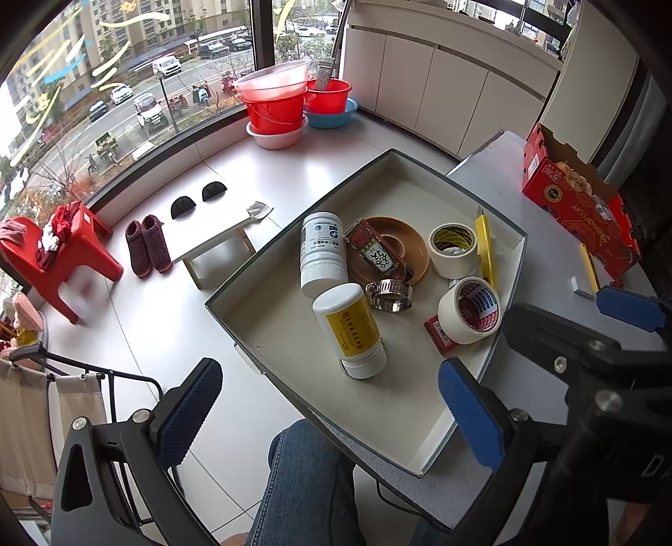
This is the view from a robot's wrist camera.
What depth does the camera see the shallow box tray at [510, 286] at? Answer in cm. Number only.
21.5
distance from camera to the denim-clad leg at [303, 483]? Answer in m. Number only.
0.261
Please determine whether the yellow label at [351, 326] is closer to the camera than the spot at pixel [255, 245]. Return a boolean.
True
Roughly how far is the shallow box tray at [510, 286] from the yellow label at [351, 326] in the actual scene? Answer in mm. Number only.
181
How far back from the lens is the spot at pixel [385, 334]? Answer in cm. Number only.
21.4
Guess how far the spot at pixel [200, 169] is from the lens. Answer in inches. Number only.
44.6
